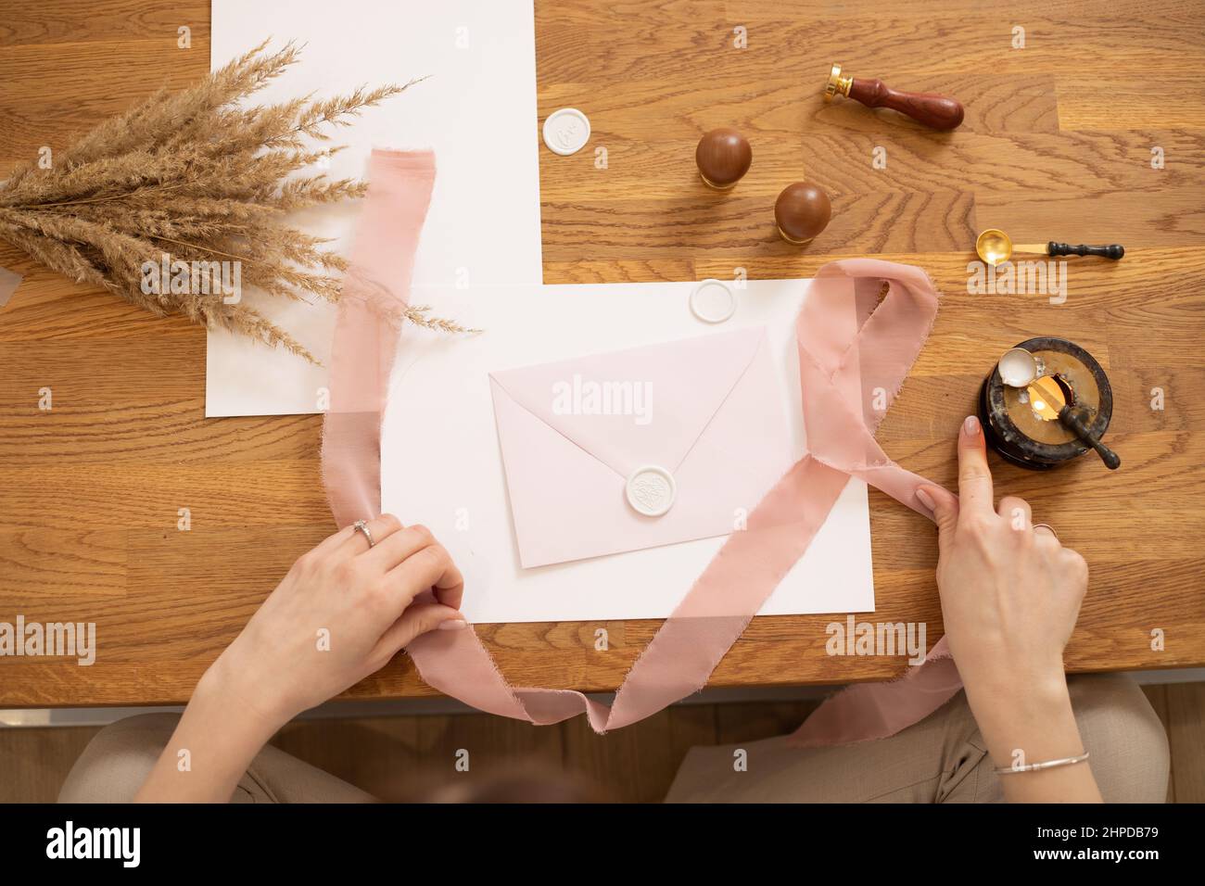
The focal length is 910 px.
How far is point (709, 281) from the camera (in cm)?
57.6
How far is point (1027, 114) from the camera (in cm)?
58.8
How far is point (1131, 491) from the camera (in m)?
0.56
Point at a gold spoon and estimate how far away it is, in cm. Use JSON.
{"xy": [1005, 248], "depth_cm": 57.4}
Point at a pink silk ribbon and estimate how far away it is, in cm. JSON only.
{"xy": [746, 562], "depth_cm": 55.2}
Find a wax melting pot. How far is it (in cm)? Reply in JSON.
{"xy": [1047, 405], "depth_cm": 54.3}
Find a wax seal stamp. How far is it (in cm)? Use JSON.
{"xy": [895, 100], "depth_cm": 57.2}
